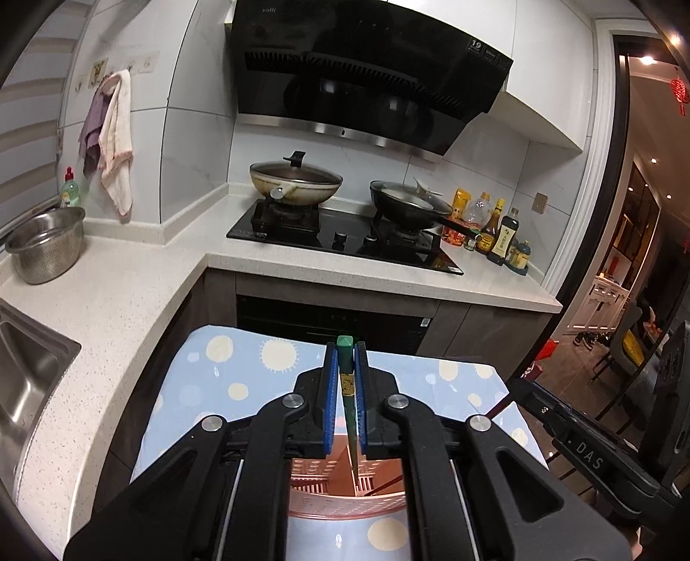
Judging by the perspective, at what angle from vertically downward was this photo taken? About 56 degrees.
